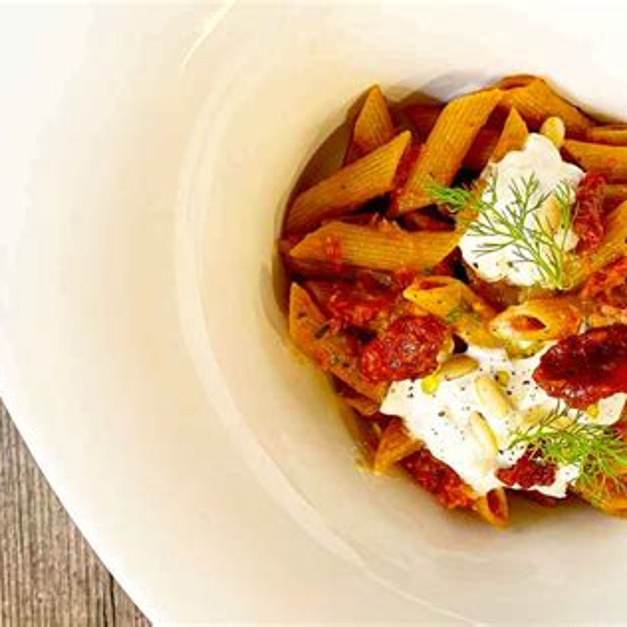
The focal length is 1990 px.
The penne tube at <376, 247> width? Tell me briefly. 1.2 centimetres wide.
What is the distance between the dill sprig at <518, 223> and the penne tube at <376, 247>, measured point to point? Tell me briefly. Just about 4.4 centimetres.
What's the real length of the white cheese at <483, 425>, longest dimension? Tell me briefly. 7.0 centimetres.
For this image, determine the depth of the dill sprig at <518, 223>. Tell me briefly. 58.0 centimetres.
